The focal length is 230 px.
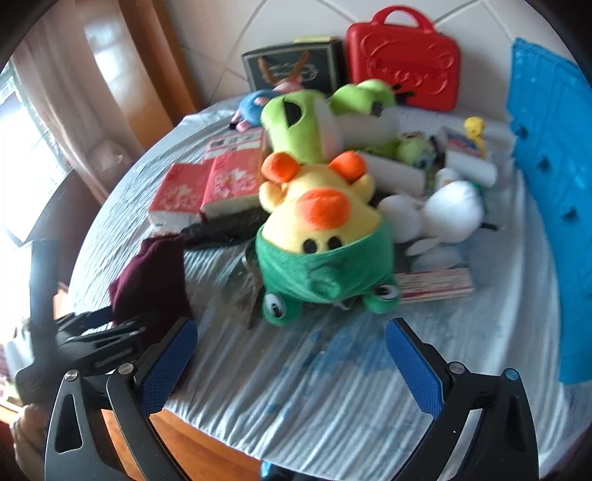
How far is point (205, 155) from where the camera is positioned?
0.360 m

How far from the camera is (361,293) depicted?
184mm

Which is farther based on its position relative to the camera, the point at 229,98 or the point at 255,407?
the point at 229,98

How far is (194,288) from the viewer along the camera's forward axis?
269 mm

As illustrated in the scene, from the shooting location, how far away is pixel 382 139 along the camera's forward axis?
0.280 m

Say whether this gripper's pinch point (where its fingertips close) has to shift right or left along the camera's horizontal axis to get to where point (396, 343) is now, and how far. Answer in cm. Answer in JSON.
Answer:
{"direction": "right", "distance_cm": 5.0}

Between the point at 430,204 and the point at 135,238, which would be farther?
the point at 135,238

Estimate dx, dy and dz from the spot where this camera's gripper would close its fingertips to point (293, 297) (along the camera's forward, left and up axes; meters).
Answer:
(0.060, 0.000, -0.001)

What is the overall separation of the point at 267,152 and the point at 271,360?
294mm

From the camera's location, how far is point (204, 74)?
0.635 metres

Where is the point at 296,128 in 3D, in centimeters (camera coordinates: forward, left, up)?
(24.2, -0.5, 14.6)

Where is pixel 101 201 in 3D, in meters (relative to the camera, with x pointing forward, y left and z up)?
(1.087, 1.251, 0.338)

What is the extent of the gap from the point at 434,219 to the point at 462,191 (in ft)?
0.146

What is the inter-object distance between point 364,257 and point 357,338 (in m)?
0.087

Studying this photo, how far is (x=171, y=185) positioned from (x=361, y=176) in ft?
0.902

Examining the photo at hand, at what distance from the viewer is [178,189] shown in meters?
0.303

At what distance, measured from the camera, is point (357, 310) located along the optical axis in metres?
0.220

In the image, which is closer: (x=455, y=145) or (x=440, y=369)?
(x=440, y=369)

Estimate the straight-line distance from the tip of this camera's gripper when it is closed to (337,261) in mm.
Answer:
58

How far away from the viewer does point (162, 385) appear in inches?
2.75

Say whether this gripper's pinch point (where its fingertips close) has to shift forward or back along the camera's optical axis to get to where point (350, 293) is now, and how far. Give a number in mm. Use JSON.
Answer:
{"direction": "forward", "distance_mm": 47}

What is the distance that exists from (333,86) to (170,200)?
493 millimetres

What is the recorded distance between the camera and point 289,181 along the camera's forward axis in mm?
233

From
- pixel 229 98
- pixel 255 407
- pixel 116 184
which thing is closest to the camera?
pixel 255 407

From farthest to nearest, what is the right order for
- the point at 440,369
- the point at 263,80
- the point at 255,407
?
the point at 263,80 → the point at 255,407 → the point at 440,369

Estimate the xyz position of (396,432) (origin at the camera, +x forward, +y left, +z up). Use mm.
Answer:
(145, -97, -167)

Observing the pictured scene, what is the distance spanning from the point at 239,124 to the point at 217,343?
45.4cm
